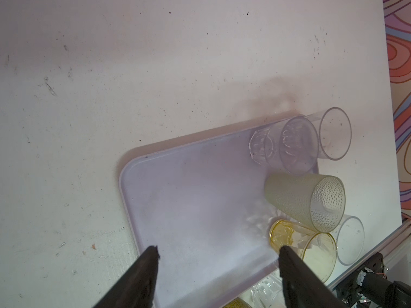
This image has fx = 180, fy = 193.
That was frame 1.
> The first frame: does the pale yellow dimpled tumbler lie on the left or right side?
right
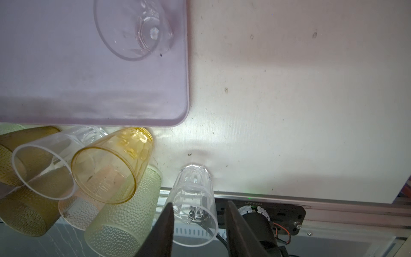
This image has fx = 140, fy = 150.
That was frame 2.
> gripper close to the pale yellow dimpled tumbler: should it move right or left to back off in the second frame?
right
